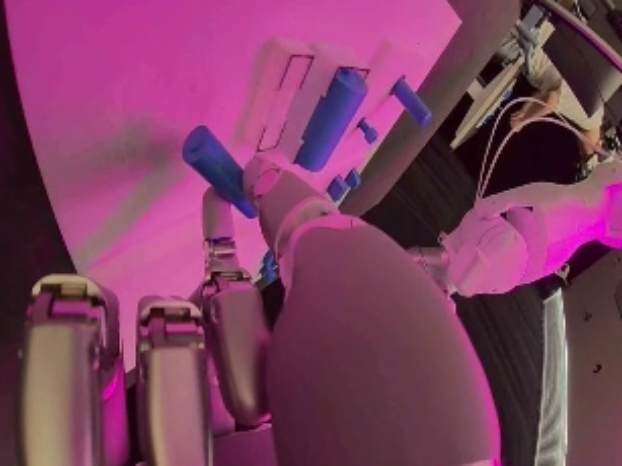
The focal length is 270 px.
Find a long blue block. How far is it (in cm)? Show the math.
Pixel: (333, 118)
Opposite edges: (304, 166), (358, 69)
Span in the image = sqrt((358 - 304)^2 + (166 - 69)^2) = 111 px
Real span: about 6.5 cm
Distance = focal length * real span / span in the image = 270 * 6.5 / 111 = 15.8 cm
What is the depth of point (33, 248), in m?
0.106
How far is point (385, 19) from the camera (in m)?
0.157
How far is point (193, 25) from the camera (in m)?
0.089
